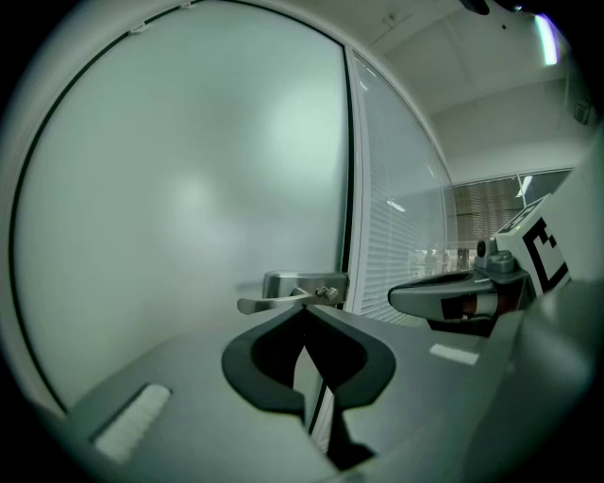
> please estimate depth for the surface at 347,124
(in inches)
13.8 in
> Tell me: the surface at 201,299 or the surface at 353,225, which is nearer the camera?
The surface at 201,299
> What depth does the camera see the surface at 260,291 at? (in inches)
9.3 in
